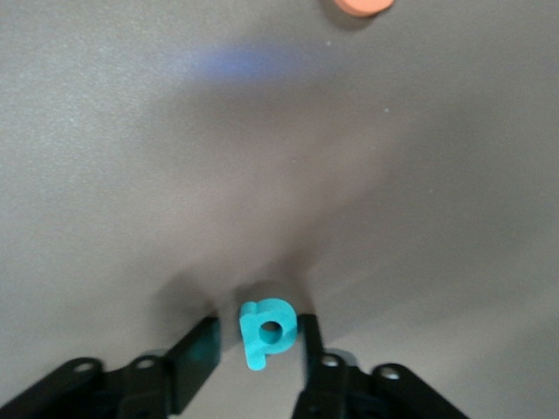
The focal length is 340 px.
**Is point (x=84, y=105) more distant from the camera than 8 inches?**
no

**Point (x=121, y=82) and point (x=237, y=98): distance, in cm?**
4.0 centimetres

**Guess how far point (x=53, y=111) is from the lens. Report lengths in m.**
0.118 metres

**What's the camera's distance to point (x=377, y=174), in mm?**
133 millimetres

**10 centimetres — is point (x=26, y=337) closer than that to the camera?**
no

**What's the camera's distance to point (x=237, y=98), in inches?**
4.7 inches

